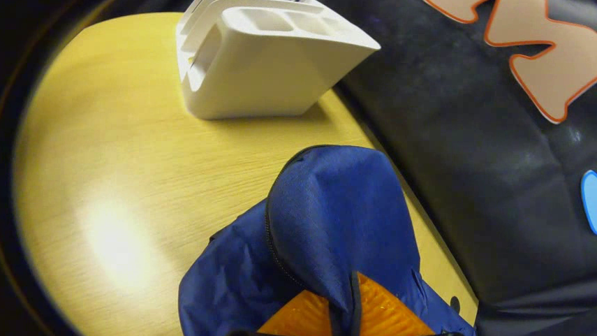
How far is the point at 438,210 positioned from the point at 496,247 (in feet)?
0.568

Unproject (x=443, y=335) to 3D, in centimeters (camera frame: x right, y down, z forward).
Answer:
(4.9, 7.1, 4.6)

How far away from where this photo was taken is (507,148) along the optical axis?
25.1 centimetres

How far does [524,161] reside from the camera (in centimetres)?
23.0

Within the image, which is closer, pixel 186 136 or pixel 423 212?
pixel 186 136

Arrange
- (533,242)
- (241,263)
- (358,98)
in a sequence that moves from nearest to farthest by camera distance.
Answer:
(241,263), (533,242), (358,98)

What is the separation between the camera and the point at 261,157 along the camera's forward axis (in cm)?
28.8

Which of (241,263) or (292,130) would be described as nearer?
(241,263)

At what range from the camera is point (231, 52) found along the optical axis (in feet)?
0.619

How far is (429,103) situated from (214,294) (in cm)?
45.5

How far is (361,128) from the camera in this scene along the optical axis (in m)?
0.504

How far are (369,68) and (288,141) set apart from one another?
0.919 ft

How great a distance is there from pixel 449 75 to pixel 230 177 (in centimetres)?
39.6

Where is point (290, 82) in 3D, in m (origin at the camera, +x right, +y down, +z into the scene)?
(-0.016, -0.134, 0.291)

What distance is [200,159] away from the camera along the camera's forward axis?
23.1 cm

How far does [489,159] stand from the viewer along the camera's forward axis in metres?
0.286

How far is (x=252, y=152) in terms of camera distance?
284 mm

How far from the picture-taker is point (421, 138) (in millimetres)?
397

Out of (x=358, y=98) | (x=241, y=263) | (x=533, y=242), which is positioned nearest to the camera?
(x=241, y=263)

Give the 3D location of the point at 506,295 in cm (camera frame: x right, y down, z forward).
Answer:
(51.3, 37.6, 28.4)

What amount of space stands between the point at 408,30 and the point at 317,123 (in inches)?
11.19

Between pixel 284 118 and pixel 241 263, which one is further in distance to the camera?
pixel 284 118

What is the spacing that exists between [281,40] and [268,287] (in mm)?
256
